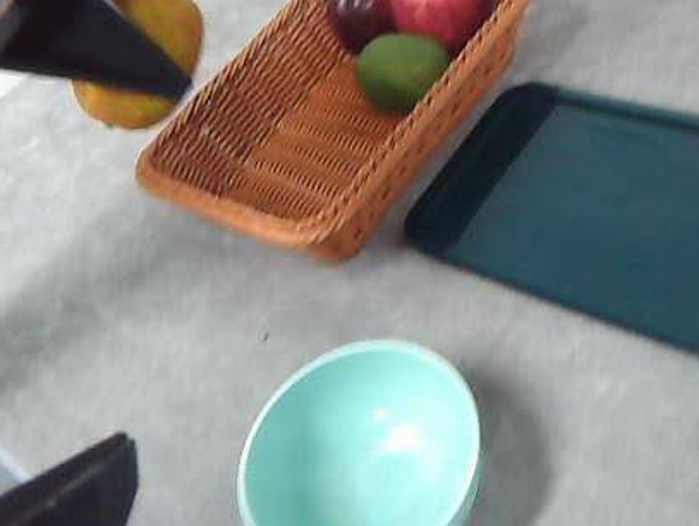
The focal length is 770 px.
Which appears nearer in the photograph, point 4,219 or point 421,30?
point 421,30

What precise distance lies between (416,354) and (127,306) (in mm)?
260

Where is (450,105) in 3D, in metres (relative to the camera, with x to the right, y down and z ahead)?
(0.070, -0.109, 0.531)

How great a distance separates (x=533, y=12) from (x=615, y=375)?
0.333 metres

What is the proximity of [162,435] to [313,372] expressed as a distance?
132mm

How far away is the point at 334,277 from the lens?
51.2cm

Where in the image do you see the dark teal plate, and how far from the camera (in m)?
(665, 227), 0.438 m

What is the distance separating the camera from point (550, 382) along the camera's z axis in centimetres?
41.0

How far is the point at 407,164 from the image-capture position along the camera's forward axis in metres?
0.516

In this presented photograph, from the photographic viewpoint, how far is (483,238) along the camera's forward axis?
48.2 centimetres

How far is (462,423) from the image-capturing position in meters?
0.377

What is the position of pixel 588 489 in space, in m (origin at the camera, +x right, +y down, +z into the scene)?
(0.116, 0.110, 0.368)

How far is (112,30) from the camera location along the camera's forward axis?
1.289 feet

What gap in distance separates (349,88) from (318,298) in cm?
19.5

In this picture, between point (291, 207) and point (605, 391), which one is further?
point (291, 207)

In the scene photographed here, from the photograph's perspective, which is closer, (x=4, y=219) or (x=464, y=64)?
(x=464, y=64)

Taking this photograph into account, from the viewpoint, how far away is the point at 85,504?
0.360 ft

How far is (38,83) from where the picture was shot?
32.15 inches
